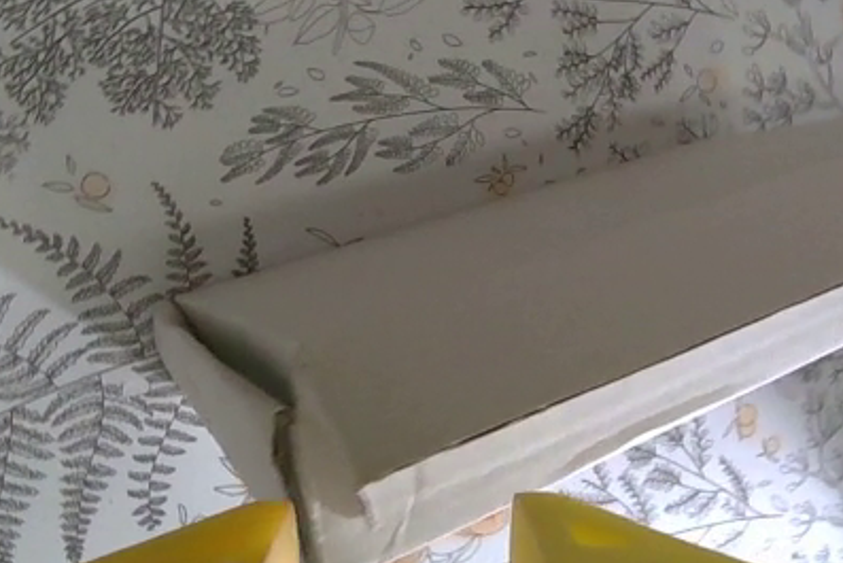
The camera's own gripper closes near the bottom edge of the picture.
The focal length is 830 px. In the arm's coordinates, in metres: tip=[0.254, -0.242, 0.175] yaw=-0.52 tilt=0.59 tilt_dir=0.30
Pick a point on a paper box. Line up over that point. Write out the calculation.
Paper box: pixel (423, 372)
Going straight down, the gripper lands at: (336, 478)
Offset right in the picture ≈ 0.020 m
Offset up in the picture ≈ 0.010 m
Picture right, in the arm's axes = (cos(yaw), sin(yaw)) = (cos(-0.52), sin(-0.52)) = (0.868, -0.497)
Picture up, in the arm's axes = (-sin(yaw), cos(yaw)) = (0.497, 0.868)
Move = offset right × picture right + offset up × picture up = 0.020 × (0.868, -0.497) + 0.010 × (0.497, 0.868) = (0.022, -0.001) m
Goal = tip + move = (0.254, -0.242) + (0.022, -0.001) = (0.276, -0.243) m
Distance to move = √(0.022² + (-0.001)²) = 0.022 m
Lined up already (within 0.02 m)? 0.022 ≥ 0.02, so no
